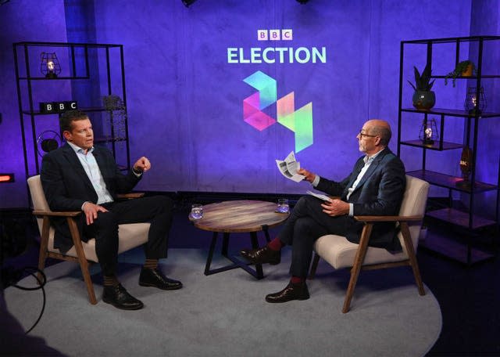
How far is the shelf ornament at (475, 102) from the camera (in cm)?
441.0
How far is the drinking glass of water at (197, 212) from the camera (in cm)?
408.6
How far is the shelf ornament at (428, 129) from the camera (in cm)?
473.0
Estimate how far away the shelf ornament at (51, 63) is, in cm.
571.1
